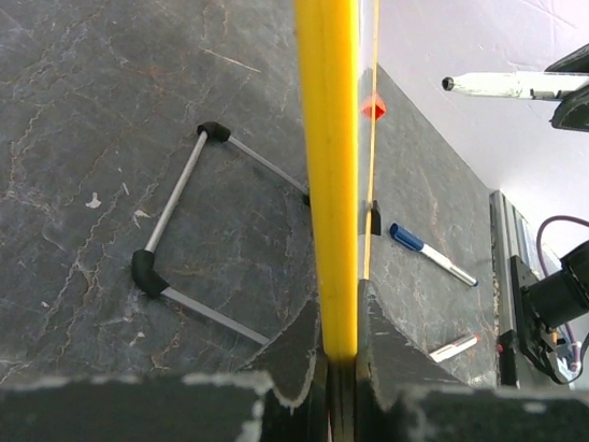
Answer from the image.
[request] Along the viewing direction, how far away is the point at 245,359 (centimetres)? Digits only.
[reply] 25.9
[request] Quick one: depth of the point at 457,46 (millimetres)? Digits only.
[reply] 729
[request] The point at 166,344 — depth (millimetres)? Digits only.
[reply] 235
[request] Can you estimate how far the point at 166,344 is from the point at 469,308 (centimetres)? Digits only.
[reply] 35.2
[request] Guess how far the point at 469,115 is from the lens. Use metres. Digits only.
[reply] 0.777
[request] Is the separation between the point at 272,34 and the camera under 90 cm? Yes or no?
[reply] yes
